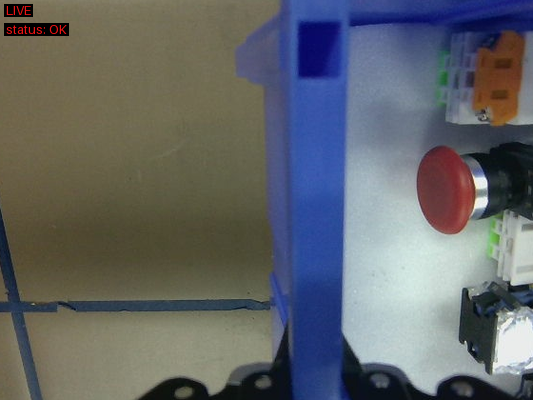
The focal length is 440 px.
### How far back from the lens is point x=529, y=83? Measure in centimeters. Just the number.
21.2

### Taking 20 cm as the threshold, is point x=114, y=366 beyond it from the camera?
yes

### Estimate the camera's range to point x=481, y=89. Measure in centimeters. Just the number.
21.4

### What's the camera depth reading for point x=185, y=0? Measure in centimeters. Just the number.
29.5

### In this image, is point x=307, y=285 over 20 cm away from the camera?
no

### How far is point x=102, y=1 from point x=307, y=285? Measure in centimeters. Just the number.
28.0

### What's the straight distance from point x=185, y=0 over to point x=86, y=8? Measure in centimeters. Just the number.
6.8

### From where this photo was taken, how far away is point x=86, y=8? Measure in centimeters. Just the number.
30.0

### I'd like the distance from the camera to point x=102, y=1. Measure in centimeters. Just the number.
29.8

